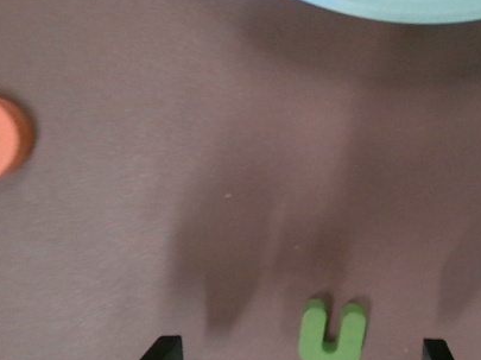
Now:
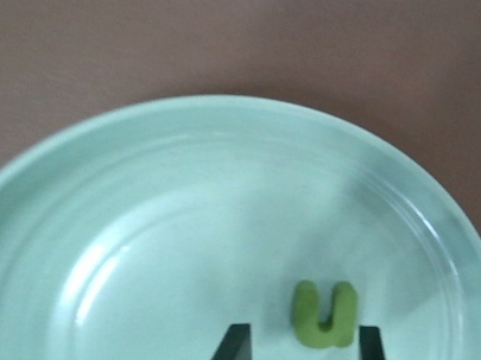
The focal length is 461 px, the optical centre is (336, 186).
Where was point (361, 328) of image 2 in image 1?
on the gripper
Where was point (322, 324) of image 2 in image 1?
moved
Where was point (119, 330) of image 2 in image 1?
out of view
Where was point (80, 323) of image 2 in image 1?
out of view
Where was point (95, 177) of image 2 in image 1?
out of view
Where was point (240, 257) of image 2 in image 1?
out of view
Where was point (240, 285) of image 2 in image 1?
out of view
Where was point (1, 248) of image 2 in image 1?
out of view
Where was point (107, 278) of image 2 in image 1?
out of view
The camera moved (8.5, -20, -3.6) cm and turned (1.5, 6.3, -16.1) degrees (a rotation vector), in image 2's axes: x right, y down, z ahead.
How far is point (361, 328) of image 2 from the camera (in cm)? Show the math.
Same point in image 1: it moves with the camera, so can't triangulate
Estimated depth: about 15.3 cm
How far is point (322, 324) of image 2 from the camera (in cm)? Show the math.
Same point in image 1: it moved, so can't triangulate
Estimated depth: about 17.6 cm
